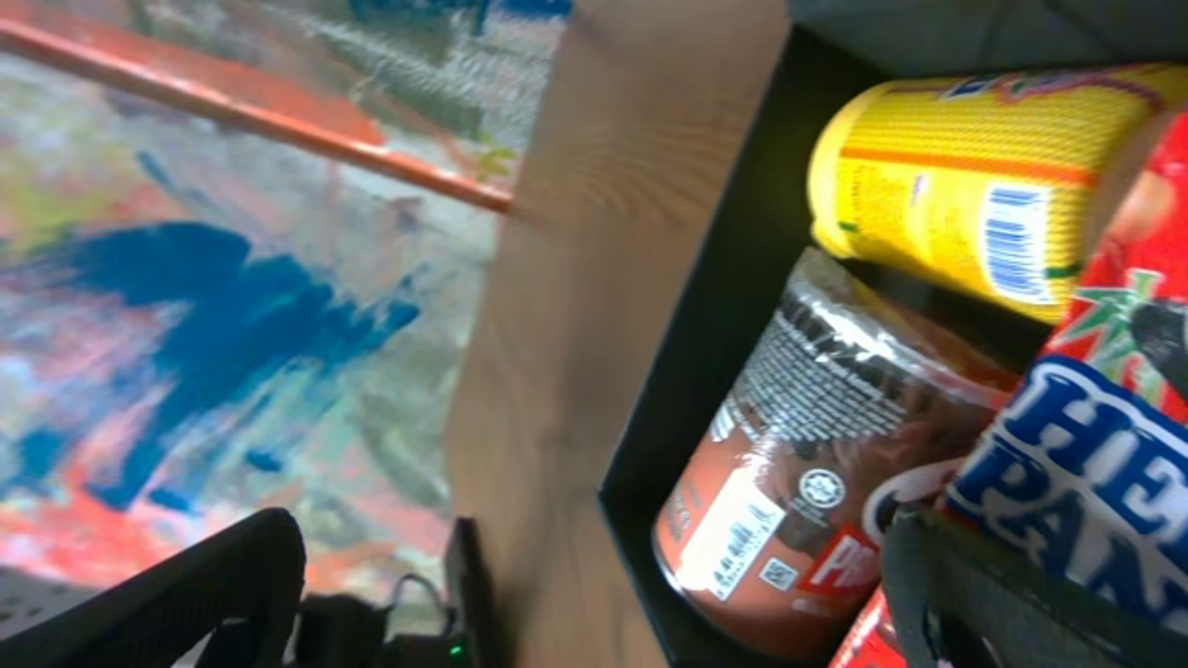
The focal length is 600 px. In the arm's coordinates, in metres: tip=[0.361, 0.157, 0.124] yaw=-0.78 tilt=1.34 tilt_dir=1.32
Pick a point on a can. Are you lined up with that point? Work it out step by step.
Can: pixel (958, 167)
Going straight down, the gripper lands at: (1106, 612)
Offset right in the picture: about 0.039 m (as if seen from straight overhead; perspective puts the point's pixel left of the landing spot)
Offset up in the picture: about 0.085 m
Picture right, in the arm's axes = (cos(yaw), sin(yaw)) = (cos(-0.78), sin(-0.78)) = (0.711, -0.703)
Picture up, in the arm's axes = (-sin(yaw), cos(yaw)) = (0.703, 0.711)
Move = offset right * picture right + offset up * picture up = 0.039 * (0.711, -0.703) + 0.085 * (0.703, 0.711) = (0.087, 0.033) m
Goal = tip + move = (0.361, 0.157) + (0.087, 0.033) = (0.448, 0.190) m
Distance to move = sqrt(0.087^2 + 0.033^2) = 0.093 m
Lined up (within 0.02 m)? 0.093 >= 0.02, so no
